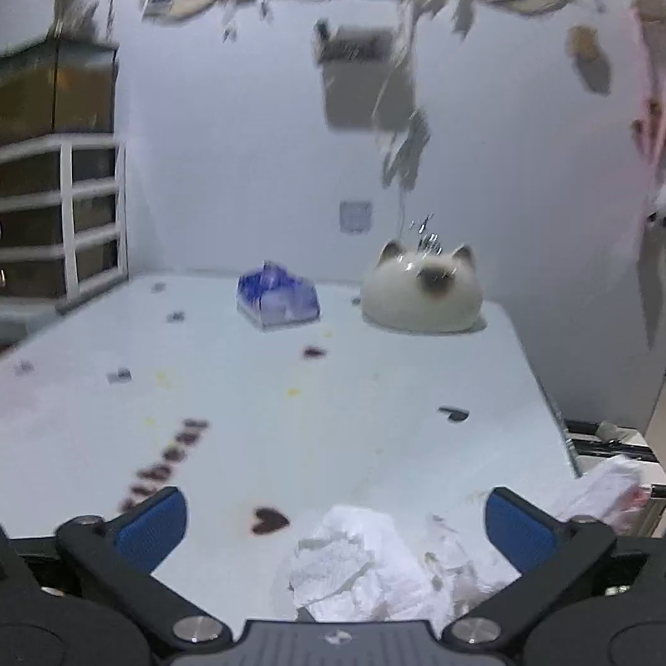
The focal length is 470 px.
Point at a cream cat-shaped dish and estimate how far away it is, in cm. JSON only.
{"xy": [422, 294], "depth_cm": 62.0}
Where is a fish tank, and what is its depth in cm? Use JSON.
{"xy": [22, 103], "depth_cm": 57.2}
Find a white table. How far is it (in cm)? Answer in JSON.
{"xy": [274, 414], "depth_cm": 44.8}
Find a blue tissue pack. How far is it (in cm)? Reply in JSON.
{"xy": [278, 300], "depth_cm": 63.5}
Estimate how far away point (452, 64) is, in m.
0.639
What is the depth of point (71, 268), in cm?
70.9
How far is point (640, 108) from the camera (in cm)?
59.1
